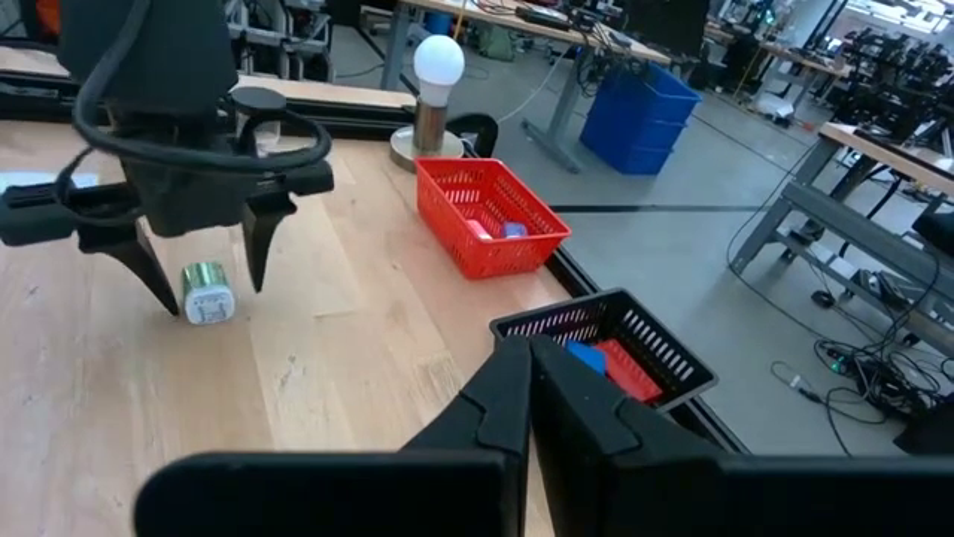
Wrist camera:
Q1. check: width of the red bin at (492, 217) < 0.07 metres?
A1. No.

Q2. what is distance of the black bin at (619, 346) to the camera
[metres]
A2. 0.432 metres.

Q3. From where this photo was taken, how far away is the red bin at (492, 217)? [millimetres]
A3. 569 millimetres.

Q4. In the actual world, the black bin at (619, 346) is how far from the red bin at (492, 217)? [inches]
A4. 8.6 inches.

